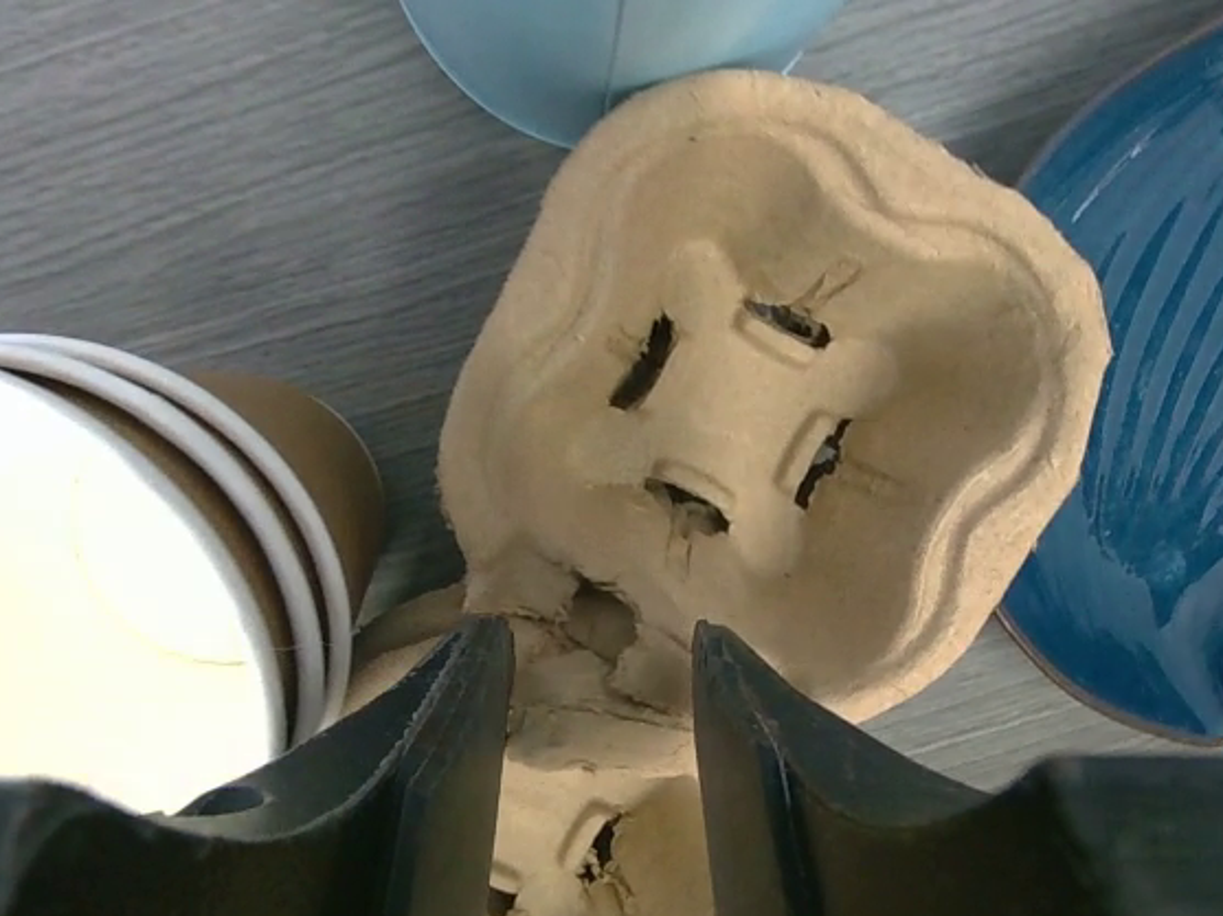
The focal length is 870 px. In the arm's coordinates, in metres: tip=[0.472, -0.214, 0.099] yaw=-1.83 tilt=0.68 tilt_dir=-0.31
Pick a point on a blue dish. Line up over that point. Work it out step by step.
Blue dish: at (1164, 598)
Spot straight below the gripper: (595, 618)
Gap right in the picture ≈ 0.143 m
Gap up in the picture ≈ -0.011 m (measured parallel to the ground, though from here the point appears above the landing spot)
Picture right, in the arm's axes = (cos(yaw), sin(yaw)) = (cos(-1.83), sin(-1.83)) = (-0.256, -0.967)
Picture up, in the arm's axes = (-sin(yaw), cos(yaw)) = (0.967, -0.256)
Move = gap right × picture right + gap up × picture up = 0.143 × (-0.256, -0.967) + (-0.011) × (0.967, -0.256) = (-0.047, -0.135) m
Goal = tip + move = (0.472, -0.214) + (-0.047, -0.135) = (0.425, -0.349) m
Length of the move = √((-0.047)² + (-0.135)²) = 0.143 m
Lined up to begin with (within 0.02 m)? 0.143 ≥ 0.02, so no
